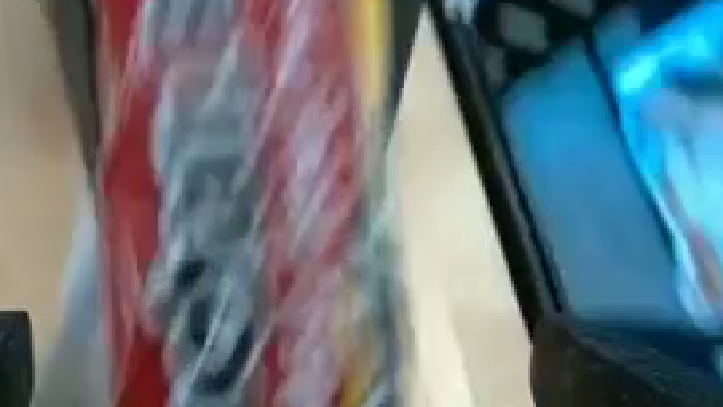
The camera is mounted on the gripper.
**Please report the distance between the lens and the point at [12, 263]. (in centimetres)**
roughly 25.4 centimetres

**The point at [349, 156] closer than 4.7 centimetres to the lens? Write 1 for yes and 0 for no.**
0

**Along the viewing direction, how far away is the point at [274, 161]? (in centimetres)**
roughly 8.9 centimetres

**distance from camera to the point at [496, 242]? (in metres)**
roughly 0.417 metres

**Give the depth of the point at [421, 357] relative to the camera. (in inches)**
roughly 13.7 inches

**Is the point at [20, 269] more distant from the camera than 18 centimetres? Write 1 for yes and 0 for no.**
1

